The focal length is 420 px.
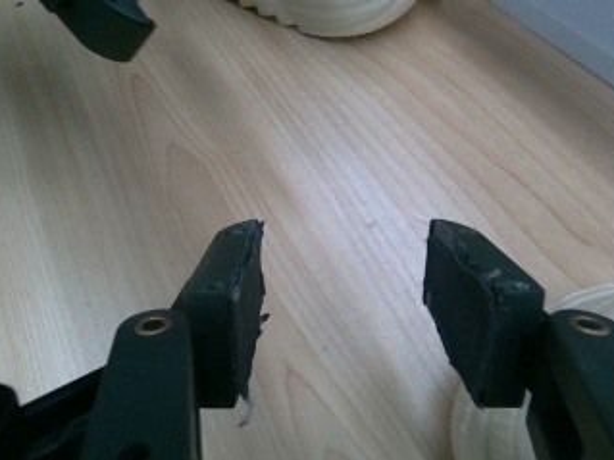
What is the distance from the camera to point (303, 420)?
15.2 centimetres

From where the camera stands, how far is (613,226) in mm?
168

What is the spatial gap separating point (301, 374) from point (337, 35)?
0.574ft

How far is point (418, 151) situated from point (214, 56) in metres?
0.13

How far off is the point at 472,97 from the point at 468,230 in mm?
135

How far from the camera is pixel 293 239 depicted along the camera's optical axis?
183 mm

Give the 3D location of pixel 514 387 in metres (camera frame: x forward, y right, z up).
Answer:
(0.076, 0.038, -0.029)

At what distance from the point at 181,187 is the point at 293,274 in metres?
0.07

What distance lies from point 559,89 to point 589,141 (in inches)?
1.25

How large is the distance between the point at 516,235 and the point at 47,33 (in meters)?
0.30

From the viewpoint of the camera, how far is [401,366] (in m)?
0.16

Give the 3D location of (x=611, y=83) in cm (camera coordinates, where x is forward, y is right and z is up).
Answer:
(19.5, 14.4, 6.9)

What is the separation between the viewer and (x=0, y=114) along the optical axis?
0.24 m

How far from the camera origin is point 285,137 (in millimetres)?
207

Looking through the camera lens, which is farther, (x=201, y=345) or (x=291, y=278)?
(x=291, y=278)

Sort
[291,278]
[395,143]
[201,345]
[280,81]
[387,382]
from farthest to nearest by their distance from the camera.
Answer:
[280,81] → [395,143] → [291,278] → [387,382] → [201,345]

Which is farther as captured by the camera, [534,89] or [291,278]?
[534,89]

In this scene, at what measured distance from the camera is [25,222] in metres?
0.20

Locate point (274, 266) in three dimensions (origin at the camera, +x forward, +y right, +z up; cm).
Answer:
(17.9, -1.4, -1.6)

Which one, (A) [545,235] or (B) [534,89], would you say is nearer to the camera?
(A) [545,235]

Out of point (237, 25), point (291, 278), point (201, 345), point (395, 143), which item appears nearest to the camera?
point (201, 345)

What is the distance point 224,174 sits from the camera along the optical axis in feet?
0.67

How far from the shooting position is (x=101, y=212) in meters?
0.20
